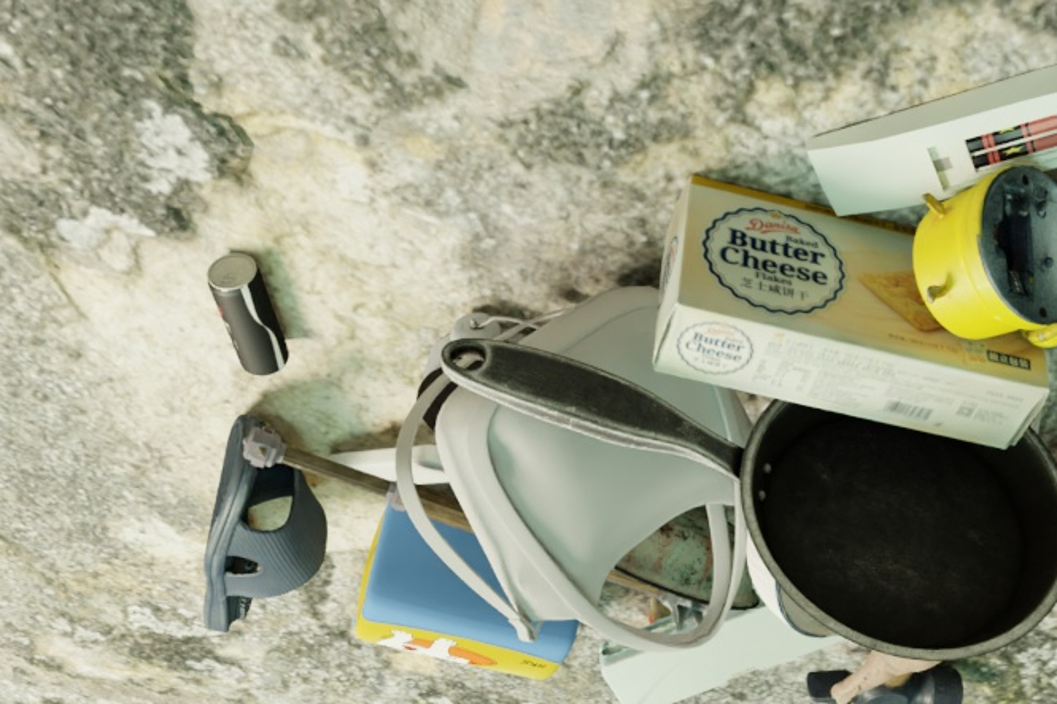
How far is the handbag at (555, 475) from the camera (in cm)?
87.5
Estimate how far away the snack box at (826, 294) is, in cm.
80.2
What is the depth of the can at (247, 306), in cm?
90.2
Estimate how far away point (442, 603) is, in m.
1.071
